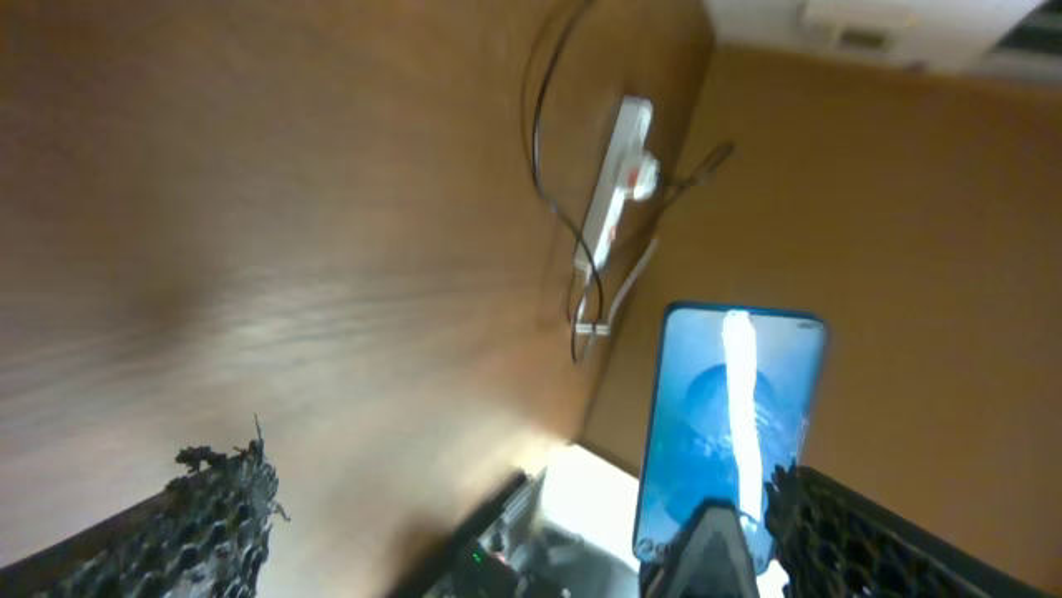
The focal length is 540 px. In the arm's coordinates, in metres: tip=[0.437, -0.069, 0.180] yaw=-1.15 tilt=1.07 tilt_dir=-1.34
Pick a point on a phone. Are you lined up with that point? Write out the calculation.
Phone: pixel (739, 359)
Where the gripper would land, going straight down: (3, 229)
Gap right in the image ≈ 0.175 m
Gap up in the image ≈ -0.096 m
Image right, in the arm's axes = (cos(yaw), sin(yaw)) = (cos(-1.15), sin(-1.15)) = (0.408, -0.913)
Image up, in the arm's axes = (-sin(yaw), cos(yaw)) = (0.913, 0.408)
Move = gap right × image right + gap up × image up = 0.175 × (0.408, -0.913) + (-0.096) × (0.913, 0.408) = (-0.016, -0.199) m
New position = tip + move = (0.437, -0.069) + (-0.016, -0.199) = (0.421, -0.268) m
Length of the move = √((-0.016)² + (-0.199)²) = 0.200 m
Lined up (within 0.02 m)? 0.200 ≥ 0.02, so no
